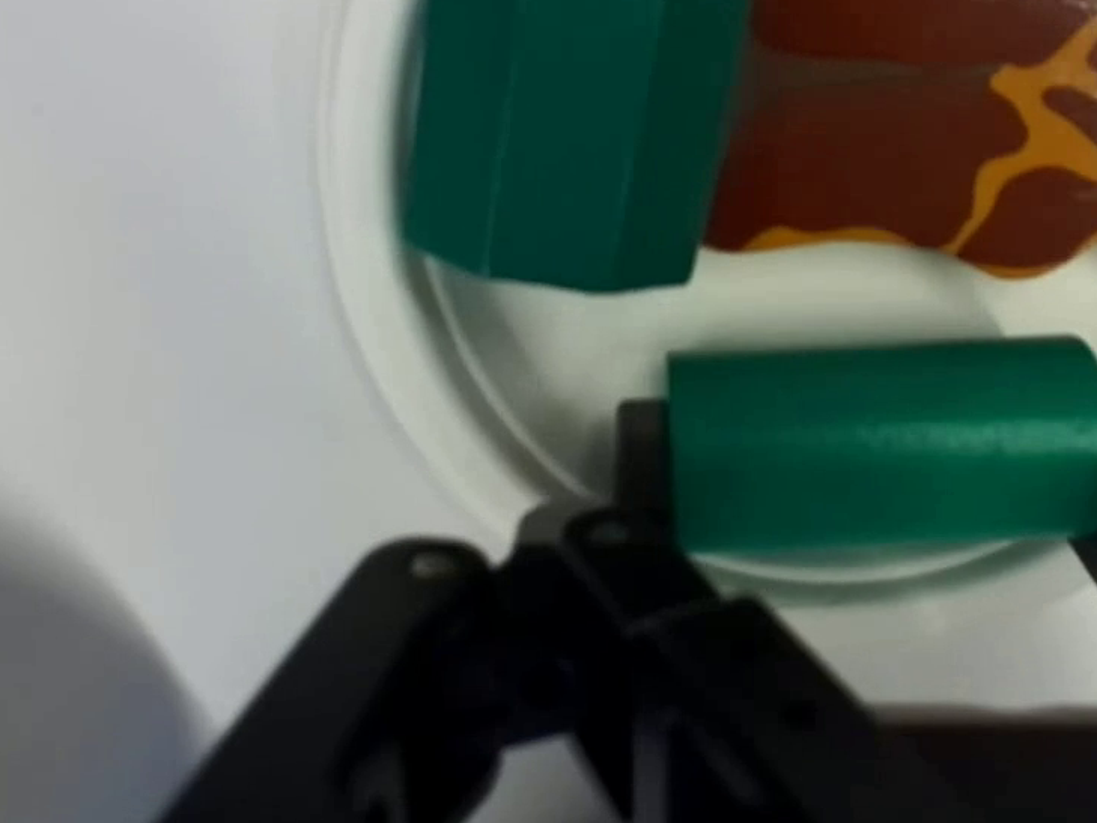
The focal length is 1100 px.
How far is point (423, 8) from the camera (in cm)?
15.1
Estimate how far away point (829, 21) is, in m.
0.156
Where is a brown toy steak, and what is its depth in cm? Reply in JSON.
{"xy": [981, 125], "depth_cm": 16.0}
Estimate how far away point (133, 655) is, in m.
0.180
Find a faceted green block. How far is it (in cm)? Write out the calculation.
Location: (580, 27)
Opposite edges: (420, 87), (726, 138)
Size in the image = √((726 - 420)² + (138 - 87)²) = 310 px
True size ≈ 4.1 cm
Depth = focal length × true size / size in the image = 1100 × 4.1 / 310 = 14.5 cm
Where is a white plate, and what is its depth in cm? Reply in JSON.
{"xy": [507, 363], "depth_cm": 16.9}
